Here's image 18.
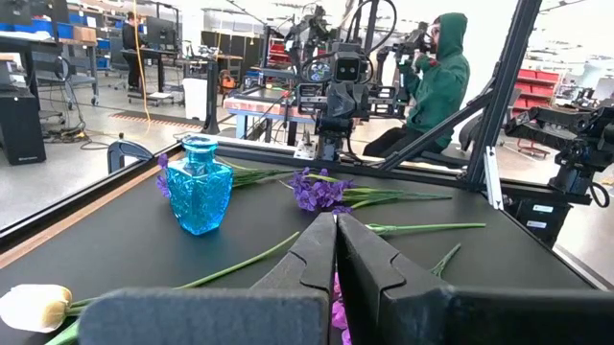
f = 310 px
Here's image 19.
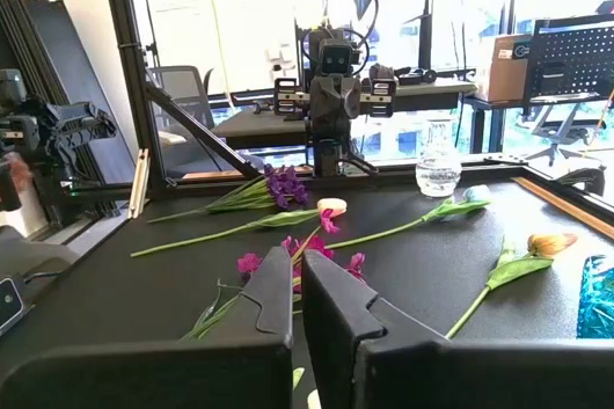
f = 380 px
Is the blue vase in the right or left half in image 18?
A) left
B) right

A

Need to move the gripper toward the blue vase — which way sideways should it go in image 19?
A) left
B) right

B

